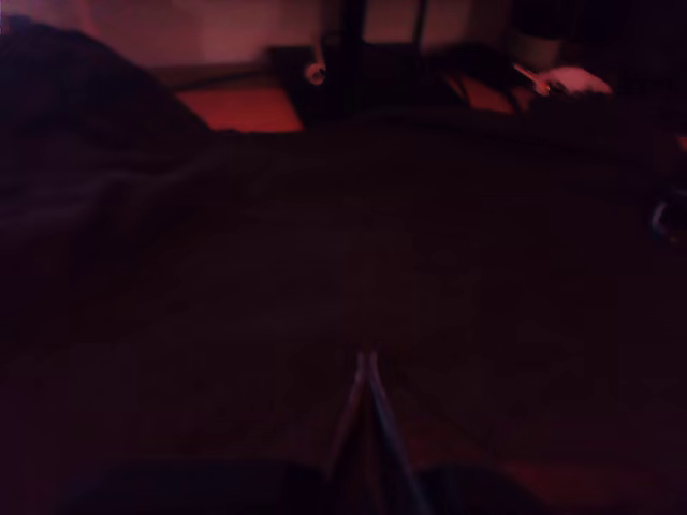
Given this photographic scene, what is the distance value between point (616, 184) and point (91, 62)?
1.428 ft

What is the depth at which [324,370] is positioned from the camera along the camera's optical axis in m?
0.265

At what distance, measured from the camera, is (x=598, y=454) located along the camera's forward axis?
0.245 m

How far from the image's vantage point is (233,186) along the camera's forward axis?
13.69 inches

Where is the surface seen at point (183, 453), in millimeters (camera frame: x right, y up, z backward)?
(-75, -88, -223)

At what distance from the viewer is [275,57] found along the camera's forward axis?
542mm

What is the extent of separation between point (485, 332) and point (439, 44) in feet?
1.507

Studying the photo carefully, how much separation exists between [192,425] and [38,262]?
0.117m

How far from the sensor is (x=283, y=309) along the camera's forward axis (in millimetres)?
292

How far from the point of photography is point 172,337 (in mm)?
267

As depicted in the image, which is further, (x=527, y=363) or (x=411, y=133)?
(x=411, y=133)

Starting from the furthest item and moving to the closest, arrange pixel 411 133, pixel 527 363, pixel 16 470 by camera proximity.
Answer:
pixel 411 133 > pixel 527 363 > pixel 16 470

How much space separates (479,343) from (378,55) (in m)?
0.419

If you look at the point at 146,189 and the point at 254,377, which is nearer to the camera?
the point at 254,377

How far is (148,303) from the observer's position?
0.279 metres

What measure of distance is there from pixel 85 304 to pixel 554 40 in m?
0.576

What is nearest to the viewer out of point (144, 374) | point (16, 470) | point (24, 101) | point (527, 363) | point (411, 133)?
point (16, 470)

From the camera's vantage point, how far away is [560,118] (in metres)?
0.478

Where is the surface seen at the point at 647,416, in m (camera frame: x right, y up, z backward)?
(0.162, -0.084, -0.263)

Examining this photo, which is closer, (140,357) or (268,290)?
(140,357)

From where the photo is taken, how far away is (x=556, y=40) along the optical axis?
1.909 feet

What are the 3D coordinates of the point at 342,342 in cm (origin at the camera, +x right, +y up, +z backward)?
(-0.2, -4.7, -27.9)

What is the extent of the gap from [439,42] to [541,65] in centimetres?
12.9
